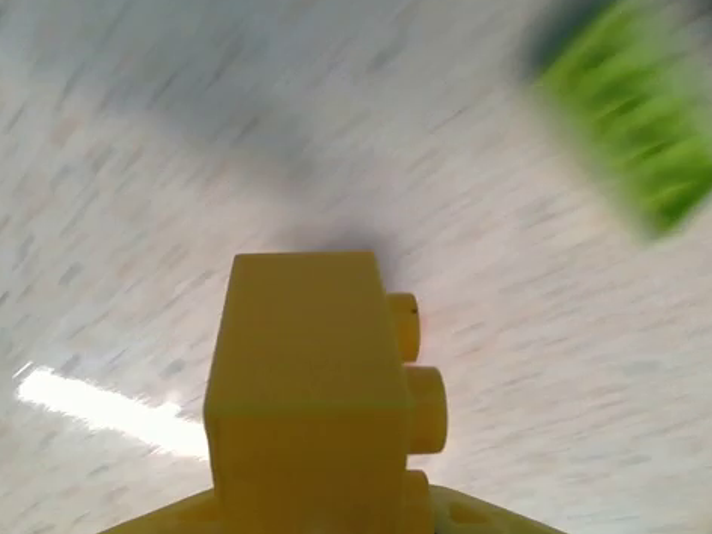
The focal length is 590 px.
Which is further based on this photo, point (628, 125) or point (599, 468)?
point (599, 468)

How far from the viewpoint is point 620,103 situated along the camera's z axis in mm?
163

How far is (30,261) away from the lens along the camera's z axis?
14.8cm

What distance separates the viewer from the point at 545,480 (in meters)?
0.209

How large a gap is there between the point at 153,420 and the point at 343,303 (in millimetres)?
127

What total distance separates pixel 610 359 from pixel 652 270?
32 mm

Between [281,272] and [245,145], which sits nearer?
[281,272]

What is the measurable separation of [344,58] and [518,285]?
0.085 metres

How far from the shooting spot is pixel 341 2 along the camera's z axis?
0.149 metres

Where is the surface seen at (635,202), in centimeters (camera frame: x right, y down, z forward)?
(8.1, -1.8, 17.5)

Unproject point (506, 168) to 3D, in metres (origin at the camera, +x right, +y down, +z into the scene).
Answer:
(0.043, -0.028, 0.172)

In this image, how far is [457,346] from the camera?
7.28 inches

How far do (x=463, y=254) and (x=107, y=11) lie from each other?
11.3cm

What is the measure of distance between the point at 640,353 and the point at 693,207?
2.09 inches

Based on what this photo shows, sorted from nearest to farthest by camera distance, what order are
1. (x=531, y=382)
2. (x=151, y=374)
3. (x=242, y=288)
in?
(x=242, y=288), (x=151, y=374), (x=531, y=382)

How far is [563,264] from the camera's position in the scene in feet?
0.607

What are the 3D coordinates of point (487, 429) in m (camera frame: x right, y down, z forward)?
(0.044, 0.055, 0.197)

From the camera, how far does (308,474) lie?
0.052 metres

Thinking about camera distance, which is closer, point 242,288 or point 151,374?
point 242,288

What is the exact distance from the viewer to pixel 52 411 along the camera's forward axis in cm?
16.0

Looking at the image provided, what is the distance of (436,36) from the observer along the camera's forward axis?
6.18 inches

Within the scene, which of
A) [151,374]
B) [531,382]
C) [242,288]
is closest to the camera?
[242,288]
